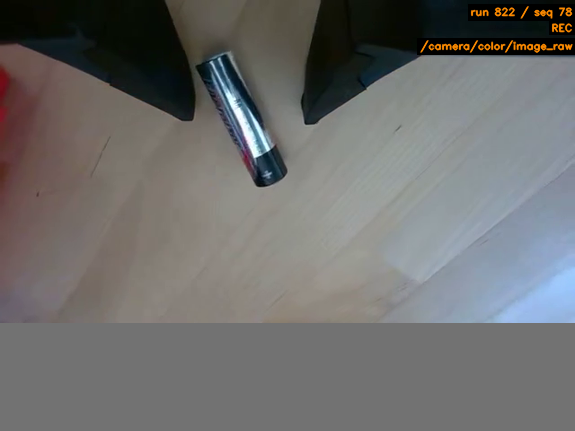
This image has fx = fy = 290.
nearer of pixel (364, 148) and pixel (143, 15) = pixel (143, 15)
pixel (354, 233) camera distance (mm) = 124
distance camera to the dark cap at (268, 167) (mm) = 97
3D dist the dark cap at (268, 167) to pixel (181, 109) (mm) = 33
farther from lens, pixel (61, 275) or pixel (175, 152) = pixel (61, 275)
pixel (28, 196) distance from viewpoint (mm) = 118
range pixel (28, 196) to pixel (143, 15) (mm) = 99
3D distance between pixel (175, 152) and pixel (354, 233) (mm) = 80
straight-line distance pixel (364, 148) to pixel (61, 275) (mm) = 147
